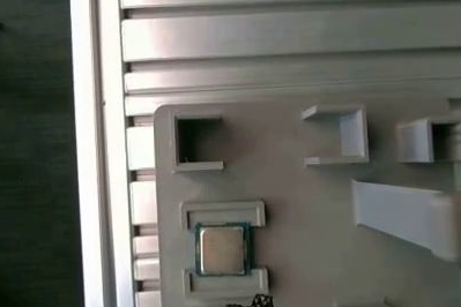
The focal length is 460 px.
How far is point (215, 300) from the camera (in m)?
0.326
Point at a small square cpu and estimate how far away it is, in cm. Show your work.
Location: (222, 245)
Edge pixels: (195, 249), (250, 249)
Size in the image = 250 - 195 = 55 px
Real size ≈ 3.7 cm
Distance from the camera = focal length * real size / size in the image = 460 * 3.7 / 55 = 30.9 cm
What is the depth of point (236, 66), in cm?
34.1
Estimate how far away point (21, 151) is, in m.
1.174
